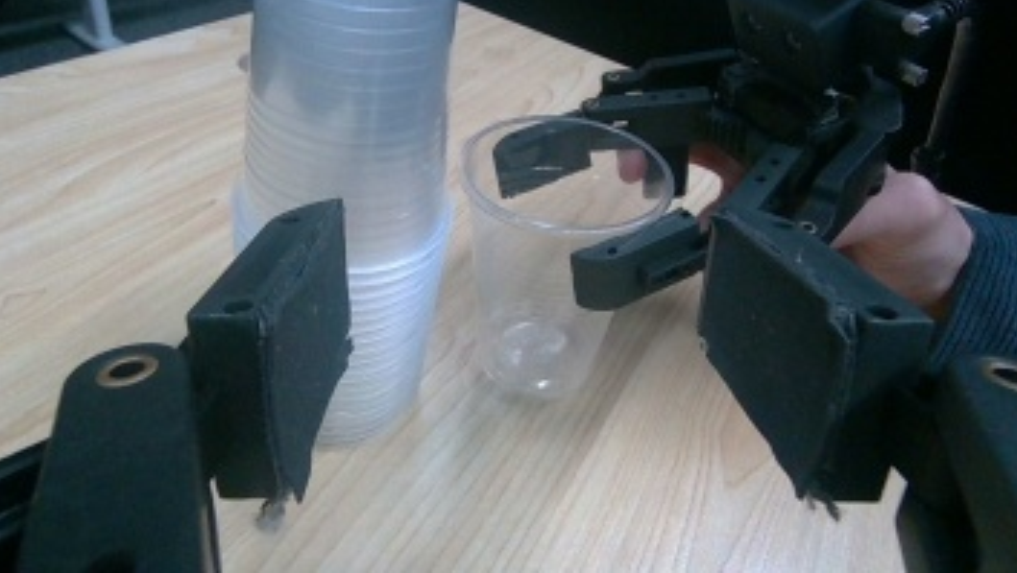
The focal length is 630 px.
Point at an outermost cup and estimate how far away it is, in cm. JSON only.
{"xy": [577, 205], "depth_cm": 24.3}
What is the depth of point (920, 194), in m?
0.229
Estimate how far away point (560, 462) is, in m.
0.247
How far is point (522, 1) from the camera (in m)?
1.061
